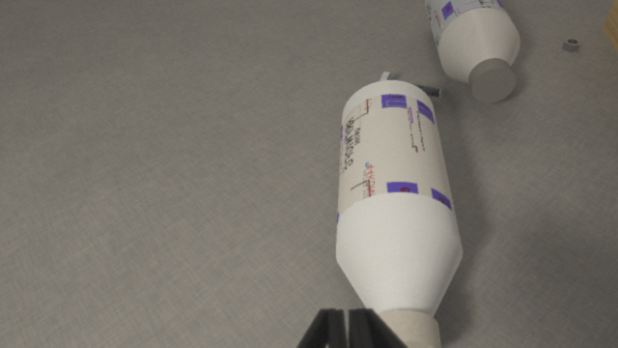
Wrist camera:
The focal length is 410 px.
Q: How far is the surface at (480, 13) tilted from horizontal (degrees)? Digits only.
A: 7
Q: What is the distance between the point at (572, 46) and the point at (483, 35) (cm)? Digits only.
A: 12.4
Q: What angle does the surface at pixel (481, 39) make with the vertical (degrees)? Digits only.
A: 57
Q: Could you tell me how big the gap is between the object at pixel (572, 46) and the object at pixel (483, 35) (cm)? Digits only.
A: 6.2
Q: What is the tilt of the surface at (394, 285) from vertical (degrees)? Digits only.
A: 58
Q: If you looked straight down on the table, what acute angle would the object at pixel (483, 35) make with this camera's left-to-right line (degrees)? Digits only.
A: 86
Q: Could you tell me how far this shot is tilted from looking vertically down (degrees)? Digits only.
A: 44
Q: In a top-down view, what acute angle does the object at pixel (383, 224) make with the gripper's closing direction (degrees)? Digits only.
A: 85
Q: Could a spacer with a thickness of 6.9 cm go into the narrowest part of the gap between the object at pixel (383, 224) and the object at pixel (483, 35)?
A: No.
